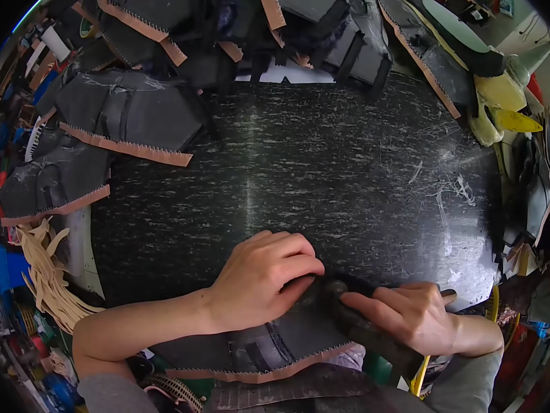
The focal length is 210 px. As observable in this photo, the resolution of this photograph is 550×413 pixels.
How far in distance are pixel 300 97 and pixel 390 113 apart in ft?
0.428

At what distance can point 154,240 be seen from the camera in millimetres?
244

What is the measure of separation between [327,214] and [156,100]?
266 mm

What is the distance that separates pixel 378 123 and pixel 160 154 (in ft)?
0.952

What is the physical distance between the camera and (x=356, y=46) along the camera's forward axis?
0.693ft

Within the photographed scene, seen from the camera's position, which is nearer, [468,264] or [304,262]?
[304,262]

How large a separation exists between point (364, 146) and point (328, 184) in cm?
7.1

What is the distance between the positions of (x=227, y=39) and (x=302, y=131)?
0.148 m

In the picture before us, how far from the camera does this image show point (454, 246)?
23.1cm

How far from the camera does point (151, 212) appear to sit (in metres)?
0.247

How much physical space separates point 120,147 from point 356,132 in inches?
12.64

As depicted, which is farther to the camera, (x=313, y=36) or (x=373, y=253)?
(x=373, y=253)

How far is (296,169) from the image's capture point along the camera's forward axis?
0.245 metres

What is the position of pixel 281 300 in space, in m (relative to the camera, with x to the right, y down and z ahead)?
(0.006, 0.087, 0.182)

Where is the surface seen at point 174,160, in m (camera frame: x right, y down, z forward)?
(-0.126, -0.058, 0.242)

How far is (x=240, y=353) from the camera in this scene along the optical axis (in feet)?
0.638

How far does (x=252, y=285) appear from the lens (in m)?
0.167

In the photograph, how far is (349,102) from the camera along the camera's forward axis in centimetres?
24.9

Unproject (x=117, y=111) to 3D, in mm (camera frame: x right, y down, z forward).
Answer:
(-211, -128, 202)

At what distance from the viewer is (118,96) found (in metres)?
0.198

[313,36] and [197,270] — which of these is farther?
[197,270]
